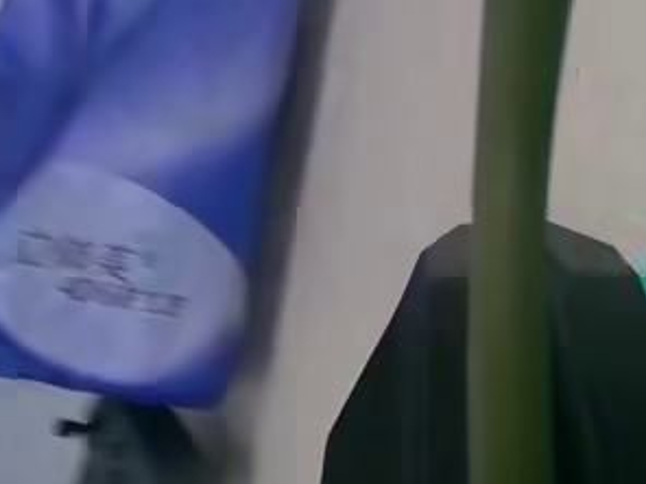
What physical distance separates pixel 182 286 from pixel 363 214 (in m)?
0.084

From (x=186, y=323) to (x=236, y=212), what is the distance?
0.050 m

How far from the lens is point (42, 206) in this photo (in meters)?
0.368

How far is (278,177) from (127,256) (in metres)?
0.083

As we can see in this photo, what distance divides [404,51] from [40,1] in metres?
0.153

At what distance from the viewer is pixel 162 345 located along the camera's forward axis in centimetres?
37.1

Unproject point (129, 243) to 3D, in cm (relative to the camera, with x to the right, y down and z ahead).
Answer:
(-7.8, 0.0, 36.9)

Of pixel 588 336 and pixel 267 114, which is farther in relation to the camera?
pixel 267 114

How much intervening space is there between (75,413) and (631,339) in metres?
0.476

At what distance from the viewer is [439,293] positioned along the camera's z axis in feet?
0.241

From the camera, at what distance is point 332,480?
6.7 cm

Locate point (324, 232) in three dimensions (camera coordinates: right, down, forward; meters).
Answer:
(0.001, -0.005, 0.368)

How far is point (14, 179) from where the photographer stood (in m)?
0.368

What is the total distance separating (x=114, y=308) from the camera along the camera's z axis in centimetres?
37.1

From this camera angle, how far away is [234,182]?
14.46 inches

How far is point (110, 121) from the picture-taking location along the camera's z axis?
36.6 centimetres

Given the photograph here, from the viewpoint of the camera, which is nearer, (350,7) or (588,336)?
(588,336)

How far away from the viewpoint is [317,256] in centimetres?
37.2

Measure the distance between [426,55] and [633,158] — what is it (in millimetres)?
118

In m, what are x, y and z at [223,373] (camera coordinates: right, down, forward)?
(-0.041, 0.055, 0.379)
